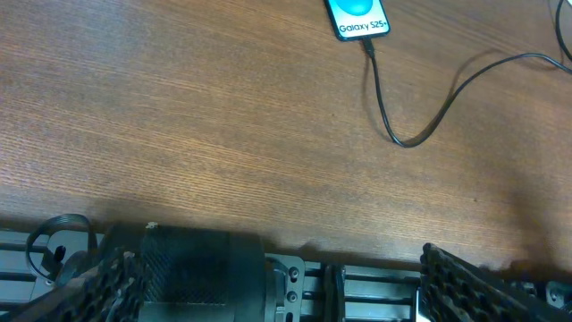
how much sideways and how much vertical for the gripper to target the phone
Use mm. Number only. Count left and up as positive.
[-88, 75]

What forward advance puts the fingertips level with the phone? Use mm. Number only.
326

